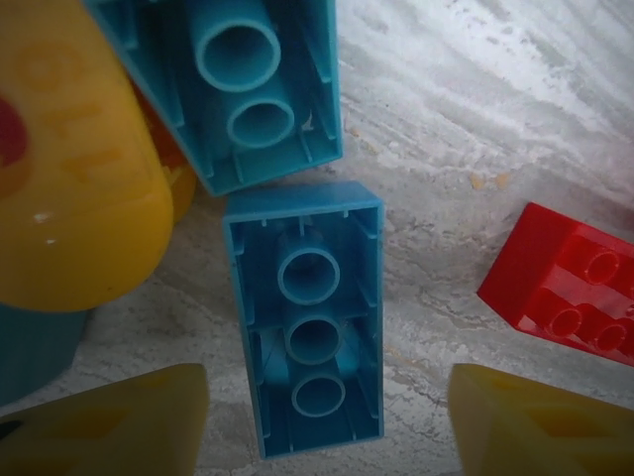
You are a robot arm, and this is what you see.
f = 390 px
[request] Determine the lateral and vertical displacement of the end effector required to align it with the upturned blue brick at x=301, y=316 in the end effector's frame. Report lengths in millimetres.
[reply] left by 6, then up by 20
